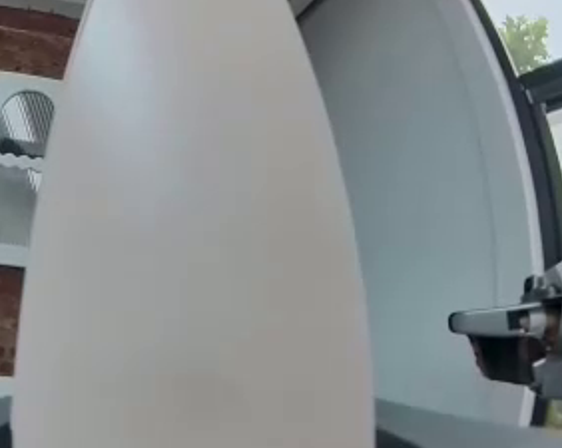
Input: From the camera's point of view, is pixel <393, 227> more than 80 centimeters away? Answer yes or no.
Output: yes
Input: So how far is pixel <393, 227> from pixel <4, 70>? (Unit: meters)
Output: about 1.759 meters
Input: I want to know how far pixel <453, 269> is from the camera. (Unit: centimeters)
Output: about 95.2 centimeters
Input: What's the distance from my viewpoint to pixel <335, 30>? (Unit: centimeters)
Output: about 145.6 centimeters
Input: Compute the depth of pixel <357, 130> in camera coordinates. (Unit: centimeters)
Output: about 129.7 centimeters
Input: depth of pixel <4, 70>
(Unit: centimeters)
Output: about 89.7 centimeters
